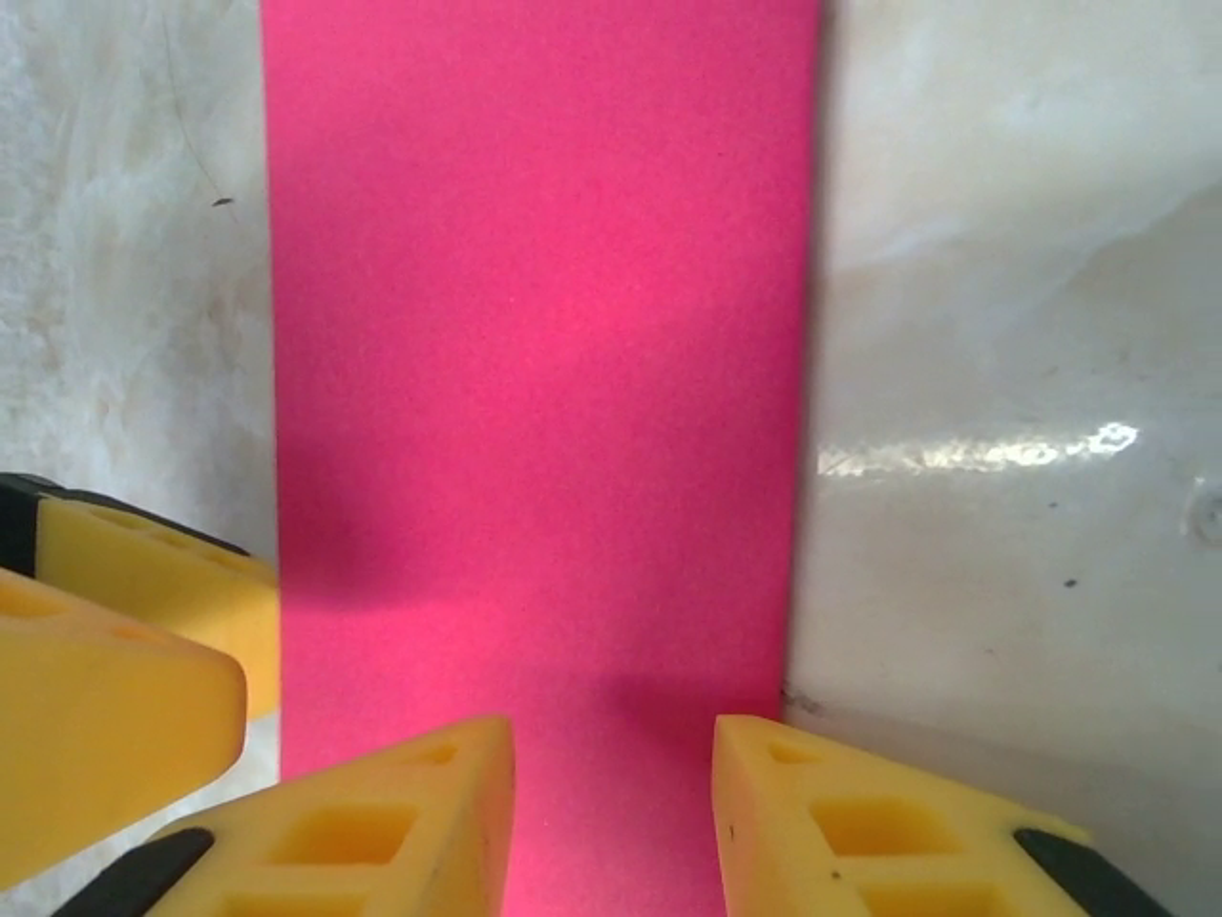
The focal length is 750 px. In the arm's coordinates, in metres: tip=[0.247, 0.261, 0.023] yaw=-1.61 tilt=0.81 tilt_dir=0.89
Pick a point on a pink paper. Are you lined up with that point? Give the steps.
Pink paper: pixel (541, 201)
Going straight down, the gripper lands at: (649, 735)
Offset right in the picture ≈ -0.013 m
Offset up in the picture ≈ 0.072 m
Picture right, in the arm's axes = (cos(yaw), sin(yaw)) = (cos(-1.61), sin(-1.61)) = (-0.039, -0.999)
Picture up, in the arm's axes = (-sin(yaw), cos(yaw)) = (0.999, -0.039)
Move = offset right · picture right + offset up · picture up = -0.013 · (-0.039, -0.999) + 0.072 · (0.999, -0.039) = (0.072, 0.010) m
Target = tip + move = (0.247, 0.261) + (0.072, 0.010) = (0.319, 0.271) m
Length of the move = √(0.072² + 0.010²) = 0.073 m
Lined up (within 0.02 m)? 0.073 ≥ 0.02, so no
